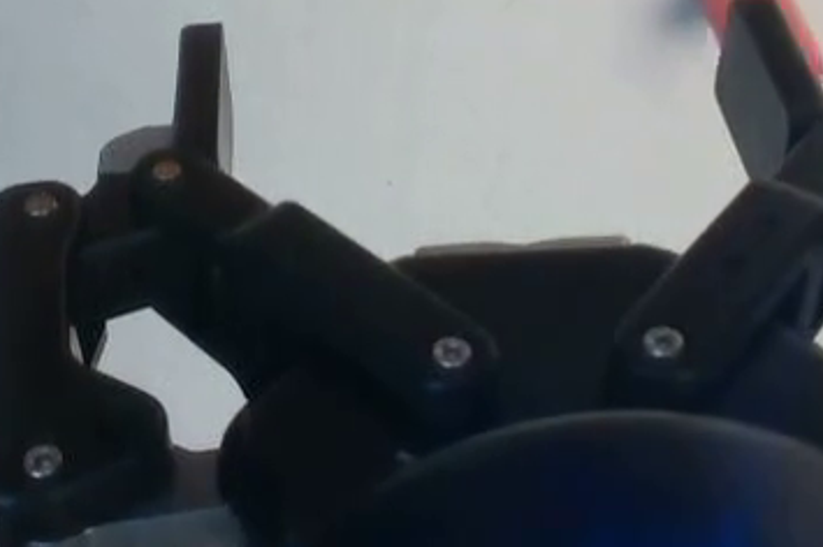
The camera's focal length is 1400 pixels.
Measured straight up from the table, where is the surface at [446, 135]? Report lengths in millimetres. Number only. 0
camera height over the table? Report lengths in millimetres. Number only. 429
